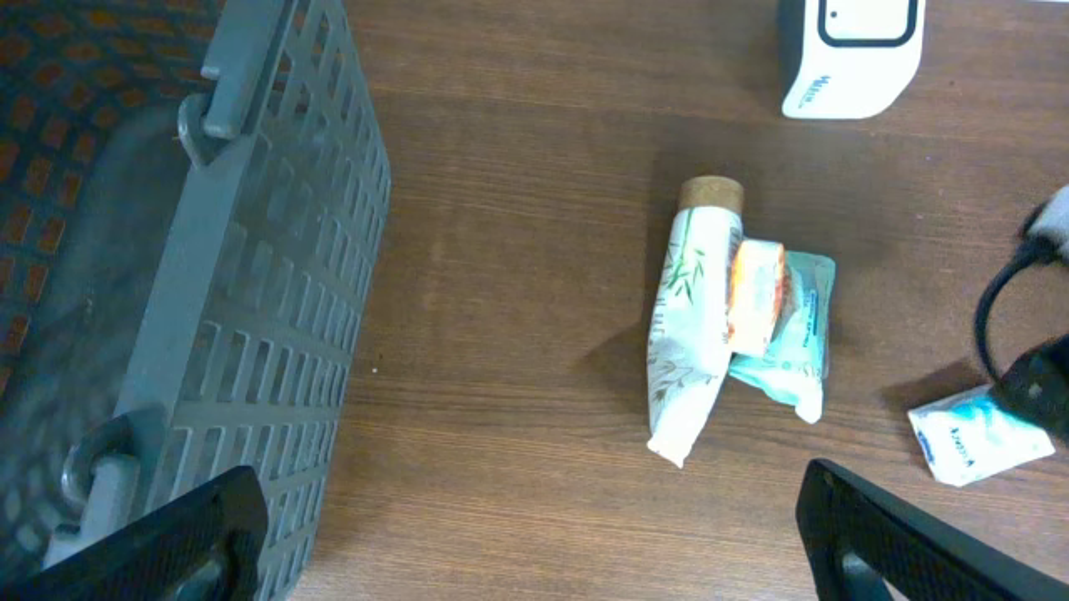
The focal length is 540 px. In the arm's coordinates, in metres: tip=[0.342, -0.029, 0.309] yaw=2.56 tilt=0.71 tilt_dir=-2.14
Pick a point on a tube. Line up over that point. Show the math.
Tube: at (689, 334)
Where the gripper would land: (537, 452)
Gap right in the image ≈ 0.106 m
Gap up in the image ≈ 0.081 m
Image right, in the arm's axes = (cos(yaw), sin(yaw)) = (cos(2.56), sin(2.56)) = (-0.836, 0.549)
Image up, in the arm's axes = (-sin(yaw), cos(yaw)) = (-0.549, -0.836)
Move = gap right × image right + gap up × image up = 0.106 × (-0.836, 0.549) + 0.081 × (-0.549, -0.836) = (-0.133, -0.010) m
New position = tip + move = (0.342, -0.029) + (-0.133, -0.010) = (0.209, -0.039) m
Distance to move = √((-0.133)² + (-0.010)²) = 0.133 m
Lined up already (within 0.02 m)? 0.133 ≥ 0.02, so no
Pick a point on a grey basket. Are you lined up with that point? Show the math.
Grey basket: at (251, 301)
Where the gripper would land: (537, 452)
Gap right in the image ≈ -0.118 m
Gap up in the image ≈ 0.063 m
Image right, in the arm's axes = (cos(yaw), sin(yaw)) = (cos(2.56), sin(2.56)) = (-0.836, 0.549)
Image up, in the arm's axes = (-sin(yaw), cos(yaw)) = (-0.549, -0.836)
Move = gap right × image right + gap up × image up = -0.118 × (-0.836, 0.549) + 0.063 × (-0.549, -0.836) = (0.064, -0.117) m
New position = tip + move = (0.342, -0.029) + (0.064, -0.117) = (0.406, -0.146) m
Distance to move = √(0.064² + (-0.117)²) = 0.133 m
Lined up (within 0.02 m)? 0.133 ≥ 0.02, so no
